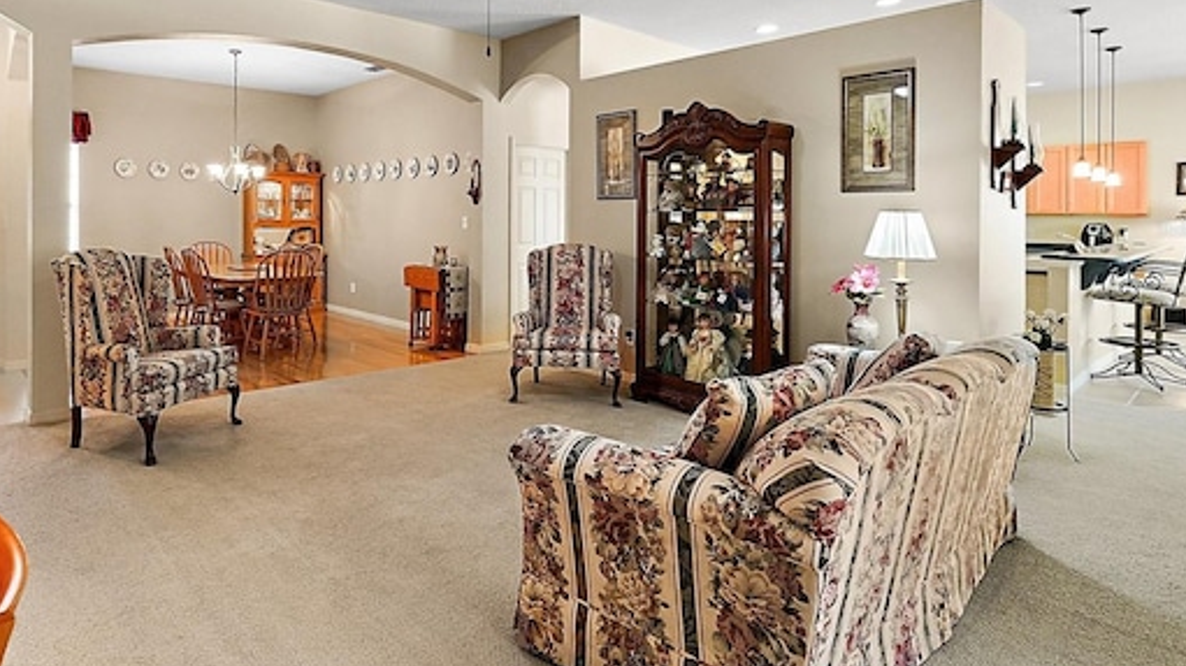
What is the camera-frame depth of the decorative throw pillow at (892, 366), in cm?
237.7
